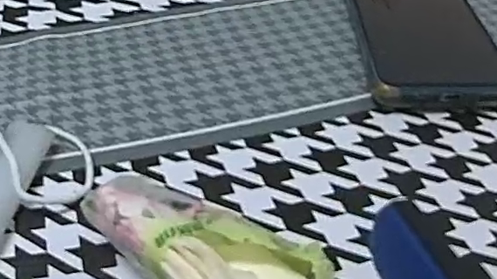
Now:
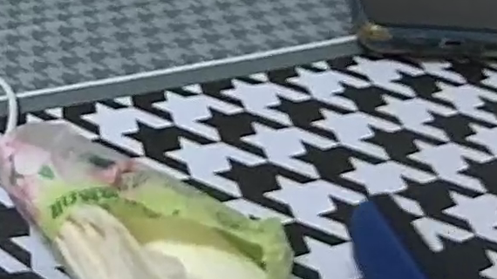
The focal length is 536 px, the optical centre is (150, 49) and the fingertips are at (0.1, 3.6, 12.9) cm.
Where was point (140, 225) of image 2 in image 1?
[222, 250]
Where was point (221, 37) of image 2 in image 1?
[258, 98]
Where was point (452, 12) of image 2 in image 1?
[450, 69]
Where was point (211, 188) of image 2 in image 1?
[261, 222]
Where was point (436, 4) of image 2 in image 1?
[437, 62]
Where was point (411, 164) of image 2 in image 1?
[419, 198]
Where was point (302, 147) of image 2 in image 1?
[331, 188]
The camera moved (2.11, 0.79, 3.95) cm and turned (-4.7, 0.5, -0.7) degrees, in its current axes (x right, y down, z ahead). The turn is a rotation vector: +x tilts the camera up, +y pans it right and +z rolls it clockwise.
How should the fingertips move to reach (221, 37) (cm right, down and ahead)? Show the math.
Match in image 1: (258, 98)
Lens distortion: too large to triangulate
Depth ~ 21.1 cm
Right of the camera = (x - centre x) * depth / focal length = (221 - 150) * 21.1 / 536 = 2.8 cm
Down from the camera = (y - centre y) * depth / focal length = (37 - 49) * 21.1 / 536 = -0.5 cm
From the fingertips = (right, down, depth) - fingertips = (2.8, -0.5, 21.1) - (0.1, 3.6, 12.9) = (2.7, -4.1, 8.2) cm
If I closed now, would that point be between the fingertips? no
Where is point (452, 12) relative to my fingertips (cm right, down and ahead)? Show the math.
Match in image 1: (450, 69)
Lens distortion: too large to triangulate
Depth ~ 19.1 cm
Right of the camera ~ 12.1 cm
Down from the camera ~ -1.5 cm
From the fingertips = (right, down, depth) - fingertips = (12.1, -1.5, 19.1) - (0.1, 3.6, 12.9) = (12.0, -5.1, 6.2) cm
If I closed now, would that point be between the fingertips? no
